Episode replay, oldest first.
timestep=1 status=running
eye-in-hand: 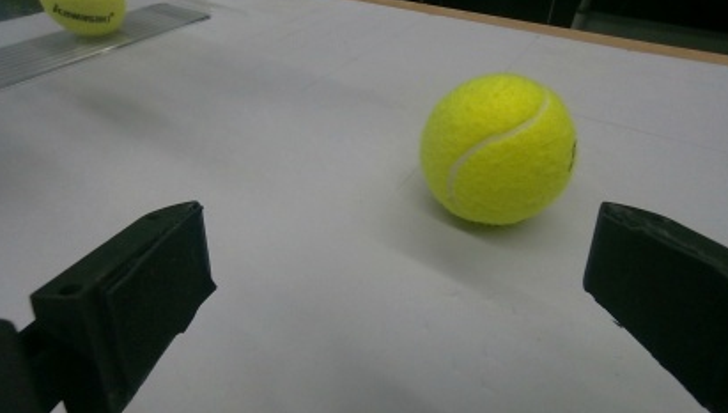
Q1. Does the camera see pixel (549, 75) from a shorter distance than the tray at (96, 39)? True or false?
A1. true

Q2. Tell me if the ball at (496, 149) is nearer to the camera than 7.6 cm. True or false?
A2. false

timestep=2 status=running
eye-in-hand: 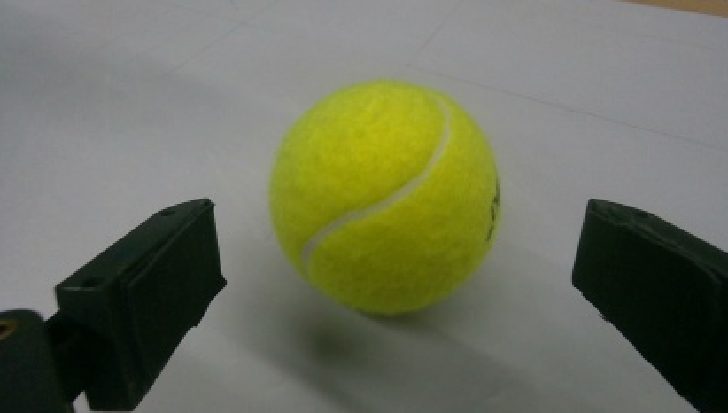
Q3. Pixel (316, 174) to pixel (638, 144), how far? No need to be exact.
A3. About 17 cm.

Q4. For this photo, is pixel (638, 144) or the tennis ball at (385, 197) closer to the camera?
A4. The tennis ball at (385, 197) is in front.

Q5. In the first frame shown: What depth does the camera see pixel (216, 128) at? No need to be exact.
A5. It's roughly 25 cm from the lens.

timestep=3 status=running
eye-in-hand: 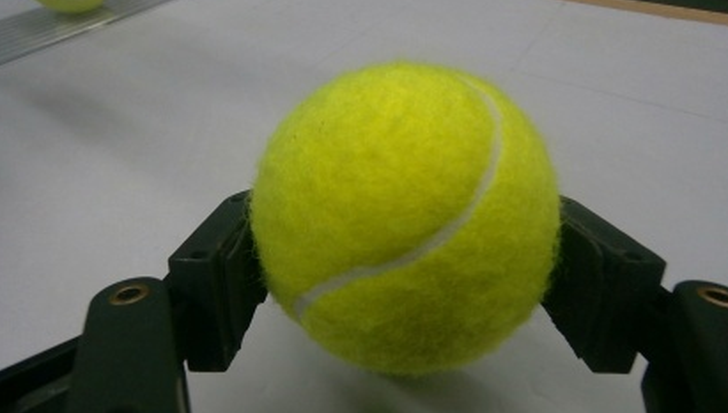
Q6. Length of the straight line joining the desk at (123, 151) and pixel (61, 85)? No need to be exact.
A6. 10 cm or so.

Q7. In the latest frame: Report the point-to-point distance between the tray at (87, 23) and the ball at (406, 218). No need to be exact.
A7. Looks like 40 cm.

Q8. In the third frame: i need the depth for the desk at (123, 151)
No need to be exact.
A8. 21 cm from the camera.

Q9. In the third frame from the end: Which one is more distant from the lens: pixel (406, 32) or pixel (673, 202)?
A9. My answer is pixel (406, 32).

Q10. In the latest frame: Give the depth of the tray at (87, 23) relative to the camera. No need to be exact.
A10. Around 33 cm.

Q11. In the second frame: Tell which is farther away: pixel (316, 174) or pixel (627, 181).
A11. It would be pixel (627, 181).

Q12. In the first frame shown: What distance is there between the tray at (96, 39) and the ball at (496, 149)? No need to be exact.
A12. Around 41 cm.

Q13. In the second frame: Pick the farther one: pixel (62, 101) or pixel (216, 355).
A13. Pixel (62, 101) is further.

